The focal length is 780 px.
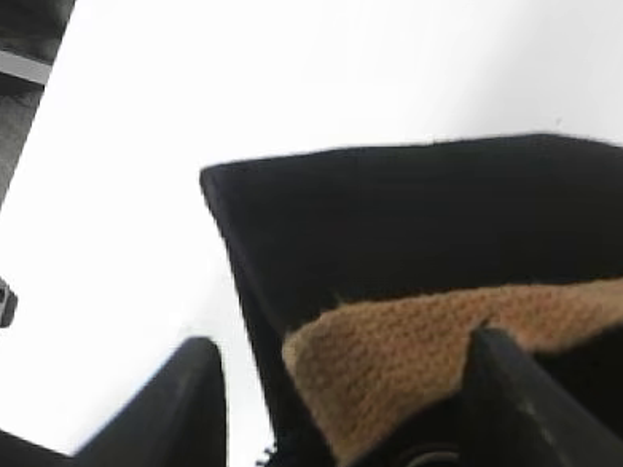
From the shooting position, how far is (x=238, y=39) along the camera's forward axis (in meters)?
0.455

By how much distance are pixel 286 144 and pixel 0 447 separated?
24.5cm

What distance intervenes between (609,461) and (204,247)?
0.382m

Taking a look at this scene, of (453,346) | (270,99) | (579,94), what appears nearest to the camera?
(453,346)

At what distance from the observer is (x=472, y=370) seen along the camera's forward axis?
11.0 cm

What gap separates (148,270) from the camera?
491mm

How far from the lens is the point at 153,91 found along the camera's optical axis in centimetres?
51.6

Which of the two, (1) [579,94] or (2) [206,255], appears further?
(2) [206,255]

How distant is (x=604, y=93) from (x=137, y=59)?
0.344 meters

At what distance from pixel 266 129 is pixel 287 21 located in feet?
0.195

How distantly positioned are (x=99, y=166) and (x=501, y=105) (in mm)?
328

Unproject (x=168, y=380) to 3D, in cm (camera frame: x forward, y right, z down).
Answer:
(10.1, -1.8, 1.9)

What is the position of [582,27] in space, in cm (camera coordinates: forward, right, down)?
(29.4, 10.3, -7.8)

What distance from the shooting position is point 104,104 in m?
0.562

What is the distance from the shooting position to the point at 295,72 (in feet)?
1.361

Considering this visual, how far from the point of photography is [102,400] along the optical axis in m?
0.504

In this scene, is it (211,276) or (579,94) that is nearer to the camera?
(579,94)

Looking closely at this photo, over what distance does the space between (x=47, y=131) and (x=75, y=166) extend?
62 millimetres

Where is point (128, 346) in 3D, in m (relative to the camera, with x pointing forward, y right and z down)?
(0.494, -0.114, 0.070)

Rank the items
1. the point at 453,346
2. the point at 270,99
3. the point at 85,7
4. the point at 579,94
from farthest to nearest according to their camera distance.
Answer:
1. the point at 85,7
2. the point at 270,99
3. the point at 579,94
4. the point at 453,346

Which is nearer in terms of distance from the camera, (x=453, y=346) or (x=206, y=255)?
(x=453, y=346)

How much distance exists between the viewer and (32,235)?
614 mm

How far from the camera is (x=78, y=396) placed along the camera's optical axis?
1.724 feet
